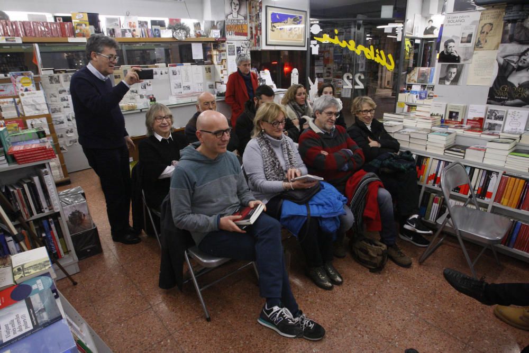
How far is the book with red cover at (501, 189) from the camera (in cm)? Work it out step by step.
Endpoints: (505, 176), (496, 202)
Physical size ≈ 24.2 cm
Size in the image = √((505 − 496)² + (202 − 176)²) = 28 px
Focal length ≈ 310 px
Distance = focal length × physical size ÷ size in the image = 310 × 24.2 ÷ 28 = 267.9 cm
